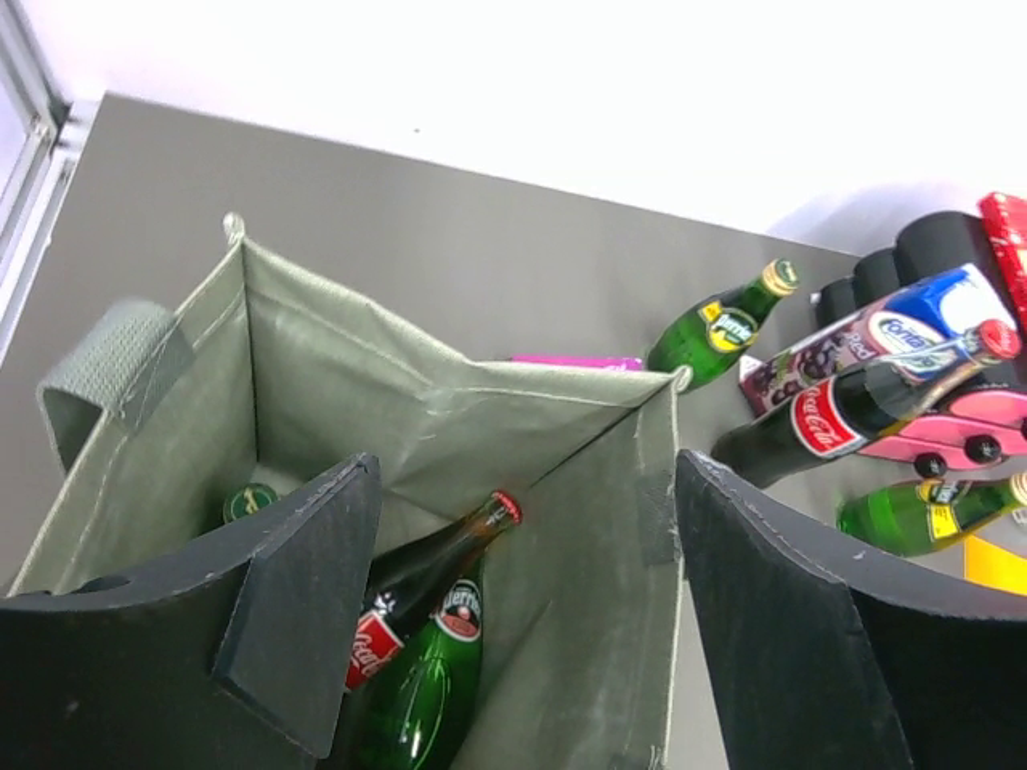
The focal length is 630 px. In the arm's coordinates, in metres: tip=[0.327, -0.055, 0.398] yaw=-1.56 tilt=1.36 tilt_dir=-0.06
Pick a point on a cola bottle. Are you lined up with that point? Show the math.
Cola bottle: pixel (419, 575)
Spot straight below the gripper: (388, 619)
Error right in the image ≈ 0.018 m
Error up in the image ≈ 0.029 m
Image right, in the arm's axes = (cos(yaw), sin(yaw)) = (cos(-1.56), sin(-1.56)) = (0.011, -1.000)
Image up, in the arm's axes = (-sin(yaw), cos(yaw)) = (1.000, 0.011)
Move = error right × image right + error up × image up = 0.018 × (0.011, -1.000) + 0.029 × (1.000, 0.011) = (0.029, -0.018) m
Goal = tip + move = (0.327, -0.055) + (0.029, -0.018) = (0.356, -0.073) m
Distance to move = √(0.029² + (-0.018)²) = 0.034 m
Lined up (within 0.02 m)? 0.034 ≥ 0.02, so no
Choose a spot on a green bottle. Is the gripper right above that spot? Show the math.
Green bottle: pixel (418, 690)
Spot straight below the gripper: (388, 619)
Error right in the image ≈ 0.028 m
Error up in the image ≈ -0.040 m
Image right, in the arm's axes = (cos(yaw), sin(yaw)) = (cos(-1.56), sin(-1.56)) = (0.011, -1.000)
Image up, in the arm's axes = (-sin(yaw), cos(yaw)) = (1.000, 0.011)
Move = error right × image right + error up × image up = 0.028 × (0.011, -1.000) + (-0.040) × (1.000, 0.011) = (-0.040, -0.028) m
Goal = tip + move = (0.327, -0.055) + (-0.040, -0.028) = (0.287, -0.083) m
Distance to move = √((-0.040)² + (-0.028)²) = 0.049 m
Lined up (within 0.02 m)? 0.049 ≥ 0.02, so no
